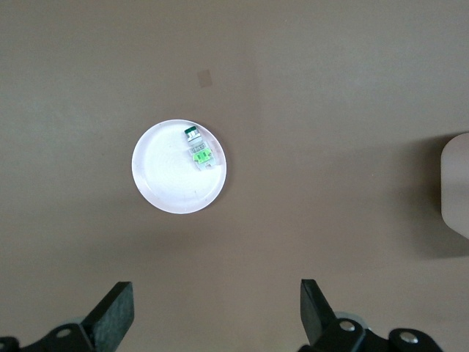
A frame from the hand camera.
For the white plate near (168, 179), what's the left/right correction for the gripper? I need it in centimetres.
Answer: left 12.7 cm
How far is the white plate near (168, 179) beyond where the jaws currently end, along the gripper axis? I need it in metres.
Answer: 0.409 m
